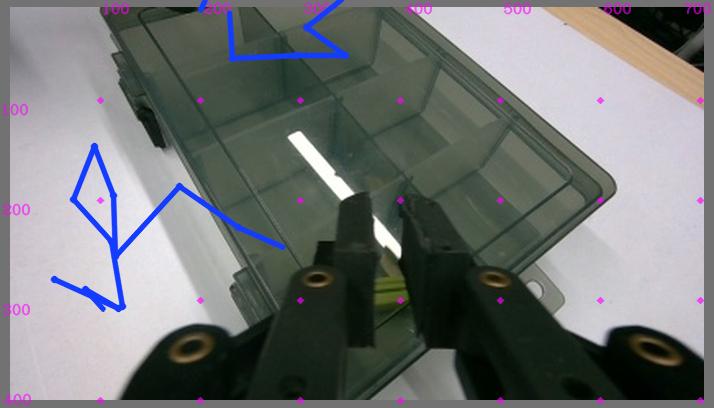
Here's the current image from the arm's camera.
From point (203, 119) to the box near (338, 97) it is 0.072 m.
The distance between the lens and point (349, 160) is 0.172 m.
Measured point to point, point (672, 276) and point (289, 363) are 0.205 m apart.
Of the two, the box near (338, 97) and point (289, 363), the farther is the box near (338, 97).
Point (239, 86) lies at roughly 0.179 m from the camera.
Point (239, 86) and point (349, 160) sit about 0.067 m from each other.
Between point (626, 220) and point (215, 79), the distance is 0.221 m.
